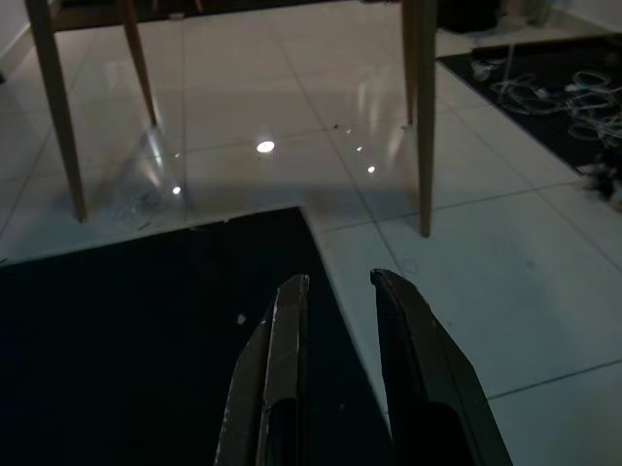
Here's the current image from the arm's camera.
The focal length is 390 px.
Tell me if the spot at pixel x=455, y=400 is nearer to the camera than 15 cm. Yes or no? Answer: Yes
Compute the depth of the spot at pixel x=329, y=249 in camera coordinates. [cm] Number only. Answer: 104.5
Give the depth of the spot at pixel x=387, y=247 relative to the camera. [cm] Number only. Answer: 104.9
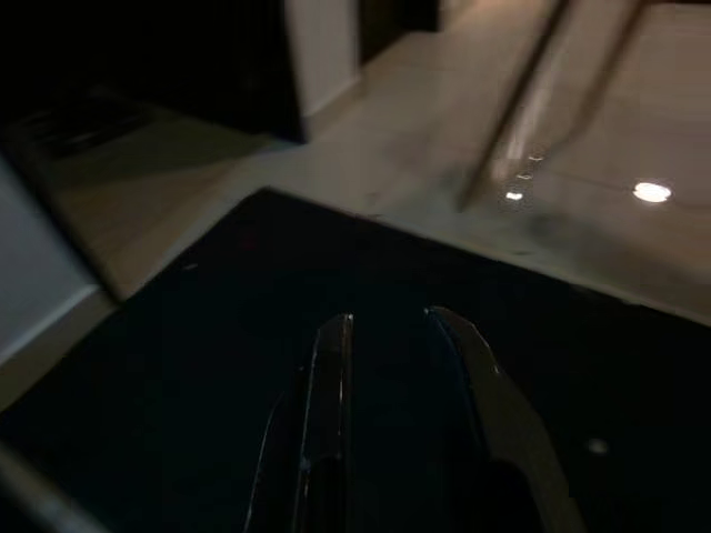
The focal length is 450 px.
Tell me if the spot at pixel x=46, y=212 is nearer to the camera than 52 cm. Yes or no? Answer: No
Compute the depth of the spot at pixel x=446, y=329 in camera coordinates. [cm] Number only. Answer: 9.2
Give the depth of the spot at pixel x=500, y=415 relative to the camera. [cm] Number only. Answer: 7.1
